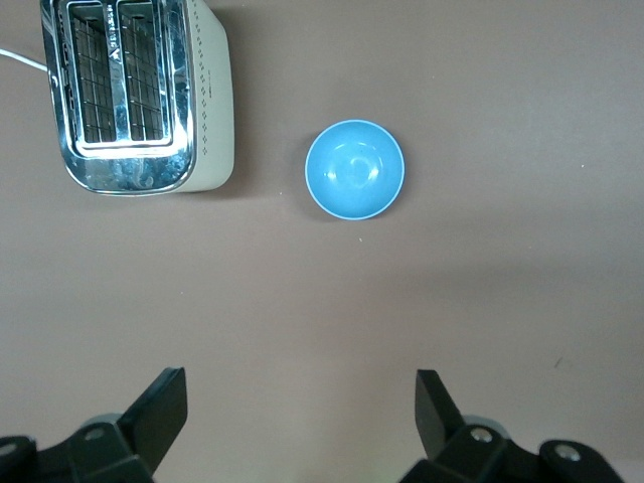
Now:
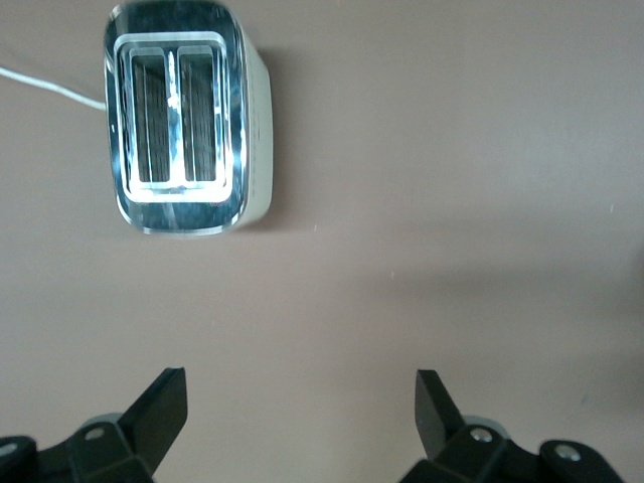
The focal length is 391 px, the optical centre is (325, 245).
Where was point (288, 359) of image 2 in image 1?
[257, 329]
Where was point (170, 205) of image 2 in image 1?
[117, 165]
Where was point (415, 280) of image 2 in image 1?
[383, 245]
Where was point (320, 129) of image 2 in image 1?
[282, 91]
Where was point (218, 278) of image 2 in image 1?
[184, 247]
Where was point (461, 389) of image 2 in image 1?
[433, 357]
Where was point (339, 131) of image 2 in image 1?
[301, 93]
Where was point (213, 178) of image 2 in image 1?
[162, 137]
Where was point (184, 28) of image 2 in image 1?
out of view
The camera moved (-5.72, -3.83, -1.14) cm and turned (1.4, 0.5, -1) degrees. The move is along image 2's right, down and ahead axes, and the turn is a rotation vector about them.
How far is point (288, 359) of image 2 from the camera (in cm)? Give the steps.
In image 1: (257, 329)
Lens distortion: small
Corrected for the turn = (257, 329) rotated by (-1.4, -0.5, 1) degrees = (252, 338)
Disparity in x = 252 - 288 = -36 px
Pixels from centre = 252 - 325 = -73 px
Depth = (focal length * move right - pixels from centre * move ahead) / disparity = (391 * (-5.72) - (-73) * (-1.14)) / (-36) = (-2236.52 - 83.22) / (-36) = -2319.74 / (-36) = 64.4 cm
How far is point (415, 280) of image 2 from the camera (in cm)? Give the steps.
In image 1: (383, 245)
Lens distortion: small
Corrected for the turn = (383, 245) rotated by (-1.4, -0.5, 1) degrees = (379, 256)
Disparity in x = 379 - 415 = -36 px
Pixels from centre = 379 - 325 = 54 px
Depth = (focal length * move right - pixels from centre * move ahead) / disparity = (391 * (-5.72) - 54 * (-1.14)) / (-36) = (-2236.52 - (-61.56)) / (-36) = -2174.96 / (-36) = 60.4 cm
